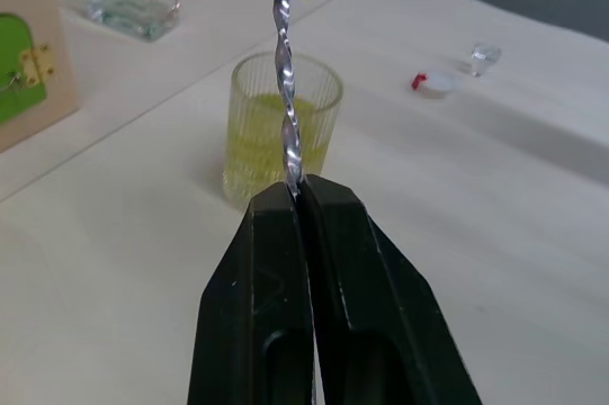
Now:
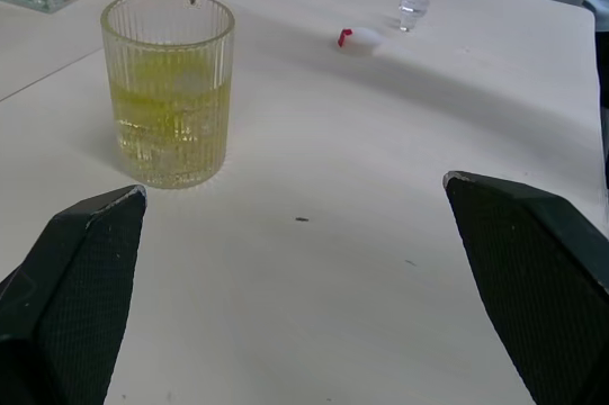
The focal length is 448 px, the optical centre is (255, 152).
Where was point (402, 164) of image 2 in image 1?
[475, 215]
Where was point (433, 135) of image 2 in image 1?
[504, 187]
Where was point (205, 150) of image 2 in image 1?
hidden
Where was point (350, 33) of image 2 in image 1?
[425, 78]
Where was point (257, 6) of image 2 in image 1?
[334, 42]
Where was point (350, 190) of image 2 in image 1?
[429, 237]
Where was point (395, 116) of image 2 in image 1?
[468, 165]
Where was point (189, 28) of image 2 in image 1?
[301, 86]
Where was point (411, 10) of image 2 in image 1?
[483, 58]
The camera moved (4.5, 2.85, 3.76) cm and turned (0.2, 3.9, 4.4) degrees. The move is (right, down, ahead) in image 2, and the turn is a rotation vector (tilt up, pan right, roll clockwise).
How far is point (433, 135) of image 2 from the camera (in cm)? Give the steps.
Same point in image 1: (504, 187)
Lens distortion: small
Corrected for the turn = (504, 187) rotated by (-0.2, -3.9, -4.4) degrees = (467, 170)
Shift in y = 170 - 135 = 35 px
Pixels from centre = 170 - 152 = 18 px
Depth = (focal length * move down - pixels from centre * move ahead) / shift = (448 * 2.85 - 18 * 3.76) / 35 = (1276.8 - 67.68) / 35 = 1209.12 / 35 = 34.5 cm
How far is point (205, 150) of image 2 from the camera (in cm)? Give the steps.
Same point in image 1: hidden, so can't triangulate
Estimated depth: about 26.2 cm
